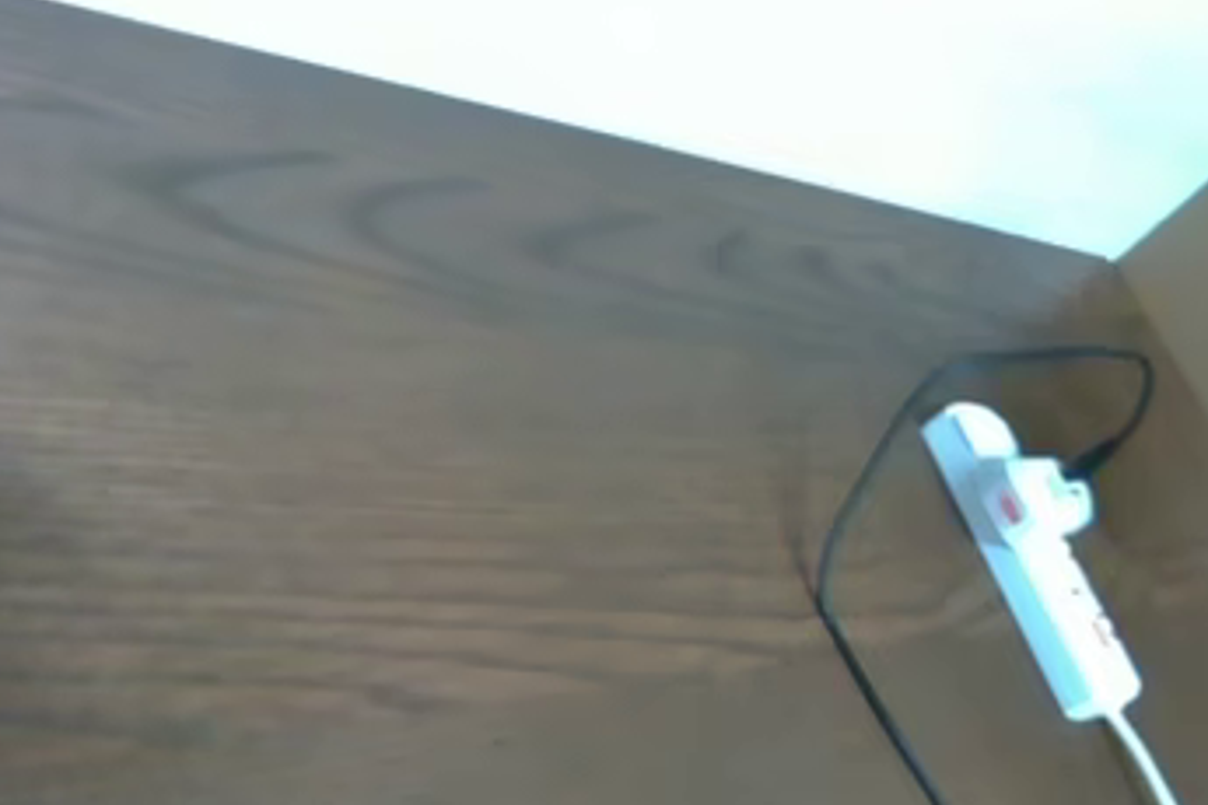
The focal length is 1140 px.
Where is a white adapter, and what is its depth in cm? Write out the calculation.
Pixel: (1020, 502)
Edge pixels: (977, 408), (1126, 705)
Apparent size = sqrt((1126 - 977)^2 + (705 - 408)^2) = 332 px
Physical size: about 20.2 cm
Distance = focal length * physical size / apparent size = 1140 * 20.2 / 332 = 69.4 cm
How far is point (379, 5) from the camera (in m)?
0.563
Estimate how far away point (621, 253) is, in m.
0.644
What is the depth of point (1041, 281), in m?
0.969
